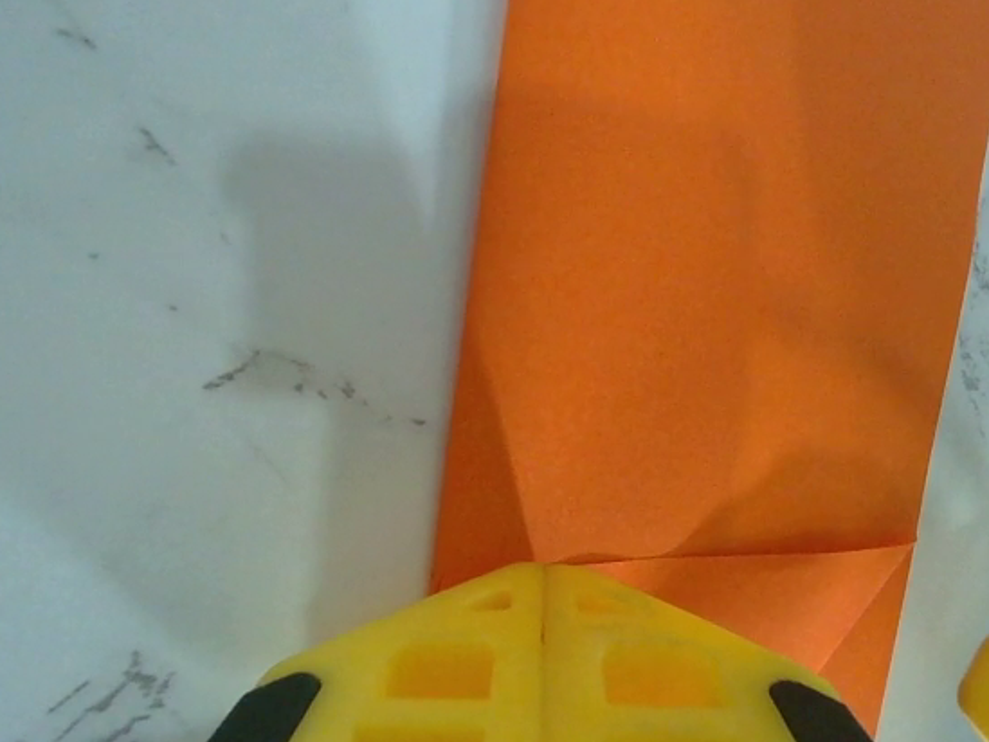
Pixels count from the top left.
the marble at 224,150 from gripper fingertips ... 6.7 centimetres
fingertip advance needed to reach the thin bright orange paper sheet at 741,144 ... 3.6 centimetres
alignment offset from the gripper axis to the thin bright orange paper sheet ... right 2.7 centimetres, then up 5.3 centimetres
